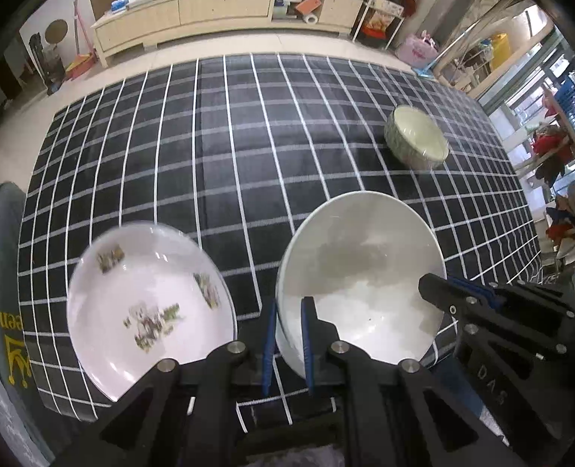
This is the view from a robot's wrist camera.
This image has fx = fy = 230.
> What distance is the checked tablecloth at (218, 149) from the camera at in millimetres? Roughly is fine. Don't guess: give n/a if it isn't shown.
257 millimetres
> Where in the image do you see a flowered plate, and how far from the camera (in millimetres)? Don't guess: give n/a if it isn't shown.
(146, 302), 188 millimetres
